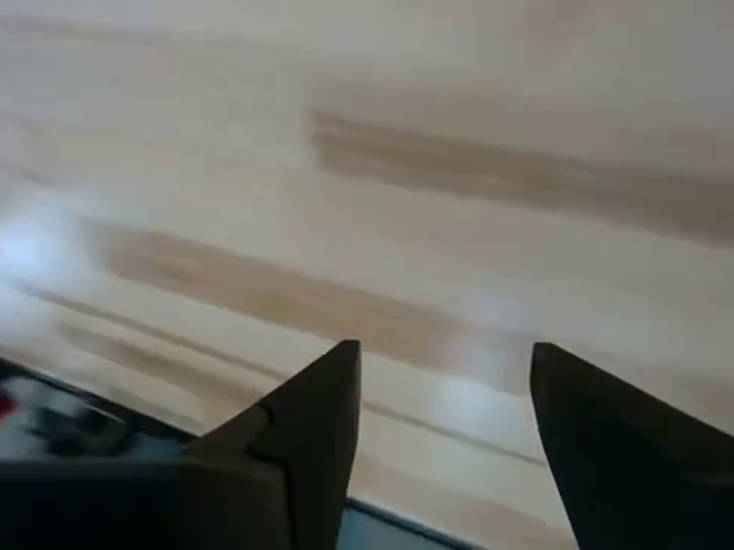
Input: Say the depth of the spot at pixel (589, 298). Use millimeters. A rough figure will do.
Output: approx. 169 mm
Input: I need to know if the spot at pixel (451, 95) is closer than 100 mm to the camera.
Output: no
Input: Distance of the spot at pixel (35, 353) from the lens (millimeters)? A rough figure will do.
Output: approx. 399 mm
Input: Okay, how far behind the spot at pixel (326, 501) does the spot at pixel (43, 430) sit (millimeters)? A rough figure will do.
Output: approx. 306 mm
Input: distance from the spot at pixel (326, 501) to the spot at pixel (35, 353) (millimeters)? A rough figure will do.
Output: approx. 408 mm
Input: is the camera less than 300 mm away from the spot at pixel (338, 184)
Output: yes
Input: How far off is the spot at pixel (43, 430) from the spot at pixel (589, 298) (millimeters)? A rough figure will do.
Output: approx. 399 mm
